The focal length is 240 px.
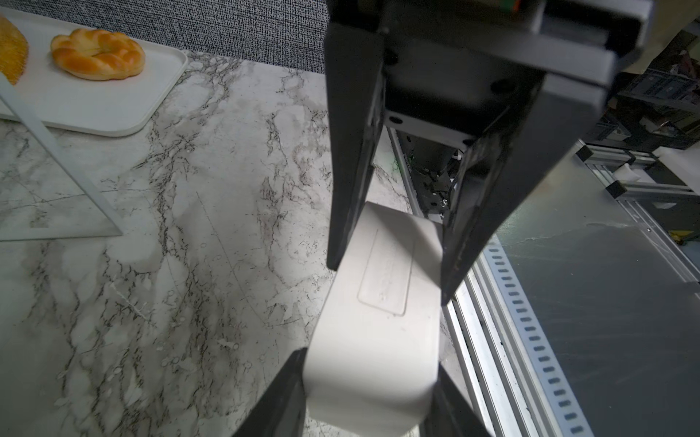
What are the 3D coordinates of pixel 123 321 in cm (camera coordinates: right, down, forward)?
(-20.6, 8.1, 21.3)

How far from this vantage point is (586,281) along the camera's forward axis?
1.264 ft

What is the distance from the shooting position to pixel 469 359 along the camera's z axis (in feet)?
0.892

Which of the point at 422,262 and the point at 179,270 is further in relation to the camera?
the point at 179,270

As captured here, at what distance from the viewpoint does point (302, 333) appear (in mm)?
244

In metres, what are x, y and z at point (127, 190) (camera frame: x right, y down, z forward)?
(-0.262, -0.034, 0.276)

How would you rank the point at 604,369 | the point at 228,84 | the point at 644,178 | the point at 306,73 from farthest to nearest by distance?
the point at 644,178
the point at 306,73
the point at 228,84
the point at 604,369

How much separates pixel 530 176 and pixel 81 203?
388 millimetres

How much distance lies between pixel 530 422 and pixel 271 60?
2.348 feet

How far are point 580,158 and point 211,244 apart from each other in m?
0.823

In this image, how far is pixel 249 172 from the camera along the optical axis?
0.334 metres

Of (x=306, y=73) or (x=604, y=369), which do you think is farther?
(x=306, y=73)

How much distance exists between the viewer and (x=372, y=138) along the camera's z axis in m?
0.103

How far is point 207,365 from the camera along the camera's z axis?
0.212 meters

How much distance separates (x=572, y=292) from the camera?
36.5 cm

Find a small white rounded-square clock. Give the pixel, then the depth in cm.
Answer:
(379, 302), 7.5 cm

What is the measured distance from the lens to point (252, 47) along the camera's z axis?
522 millimetres

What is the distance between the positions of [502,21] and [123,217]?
0.350 metres
